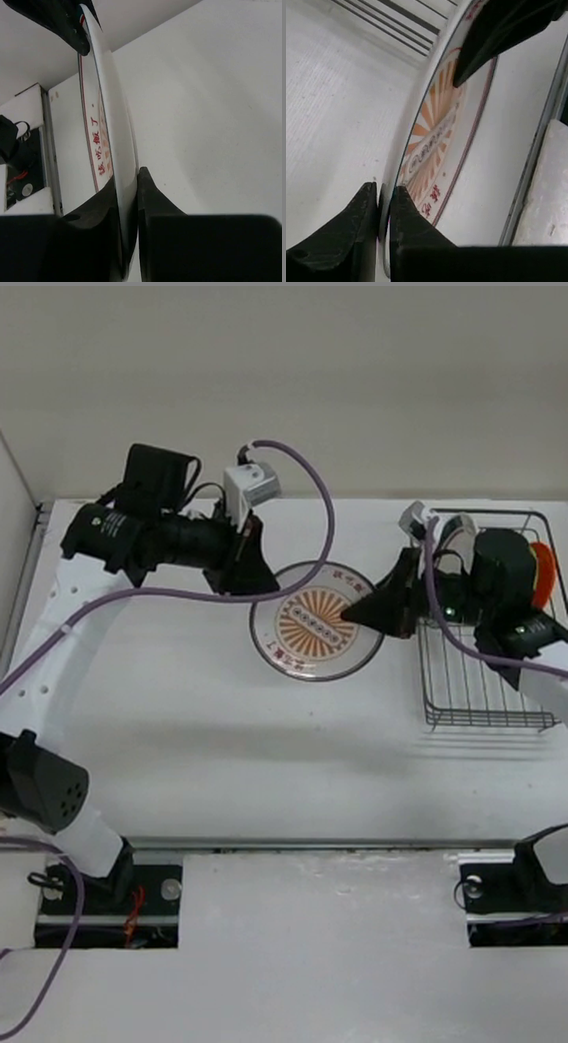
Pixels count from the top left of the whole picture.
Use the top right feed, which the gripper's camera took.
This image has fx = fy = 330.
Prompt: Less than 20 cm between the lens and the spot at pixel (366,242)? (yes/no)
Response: yes

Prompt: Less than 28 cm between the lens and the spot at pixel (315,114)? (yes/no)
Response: no

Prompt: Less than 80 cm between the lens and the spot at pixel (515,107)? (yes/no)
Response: yes

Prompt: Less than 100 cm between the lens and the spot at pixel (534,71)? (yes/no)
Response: yes

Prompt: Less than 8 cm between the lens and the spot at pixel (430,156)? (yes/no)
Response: no

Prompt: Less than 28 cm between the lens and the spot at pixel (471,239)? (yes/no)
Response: no

